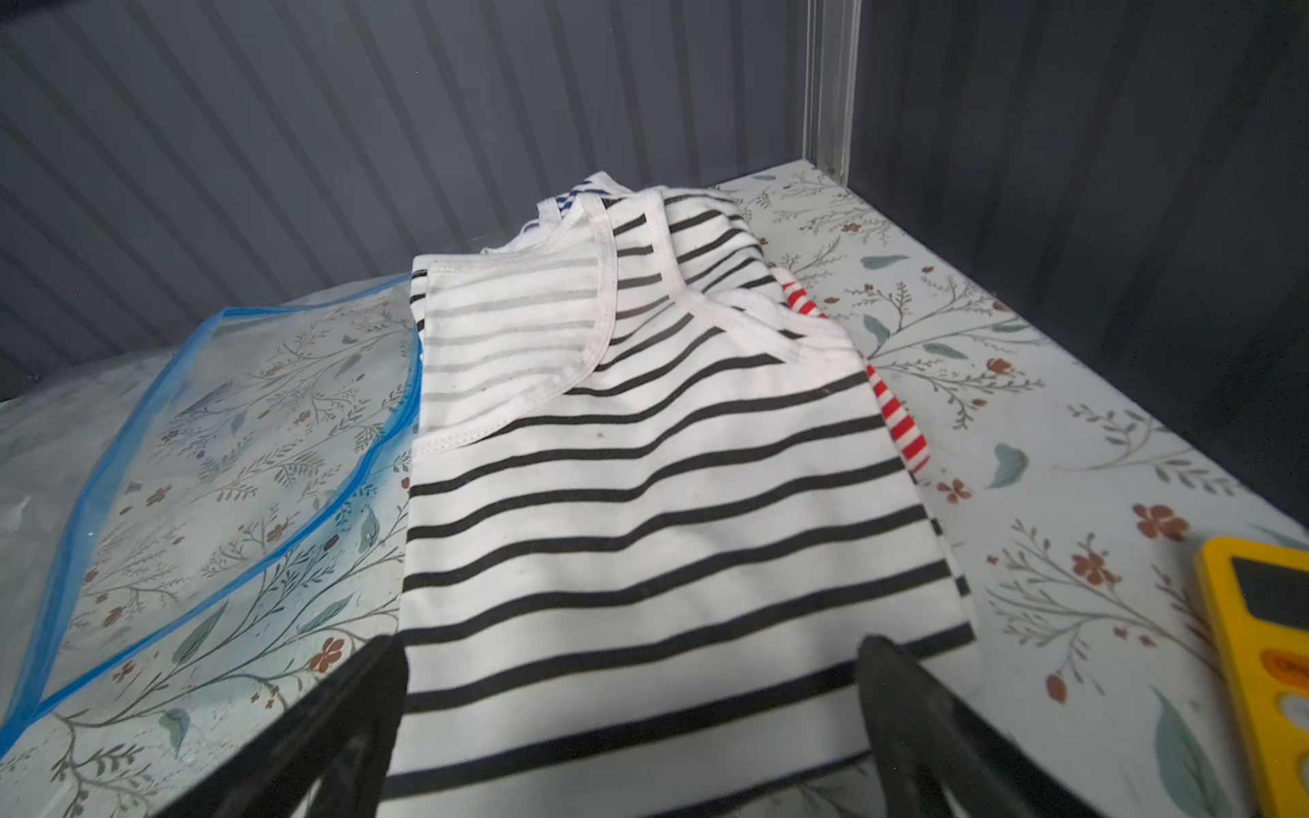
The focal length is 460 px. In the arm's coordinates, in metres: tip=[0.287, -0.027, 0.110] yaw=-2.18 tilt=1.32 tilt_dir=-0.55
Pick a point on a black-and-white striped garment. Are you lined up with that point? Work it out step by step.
Black-and-white striped garment: pixel (670, 529)
Where the gripper would land if lowered straight down: (669, 728)
Gap right in the picture: about 0.003 m
Gap up in the picture: about 0.051 m
Picture right, in the arm's axes = (cos(yaw), sin(yaw)) = (cos(-2.18), sin(-2.18)) = (-0.572, -0.820)
Picture up, in the arm's axes = (-sin(yaw), cos(yaw)) = (0.820, -0.572)
Move = gap right * picture right + gap up * picture up = 0.003 * (-0.572, -0.820) + 0.051 * (0.820, -0.572) = (0.040, -0.032) m
Goal = tip + move = (0.287, -0.027) + (0.040, -0.032) = (0.327, -0.059) m
Length of the move = sqrt(0.040^2 + (-0.032)^2) = 0.051 m
Lined up (within 0.02 m)? 0.051 >= 0.02, so no
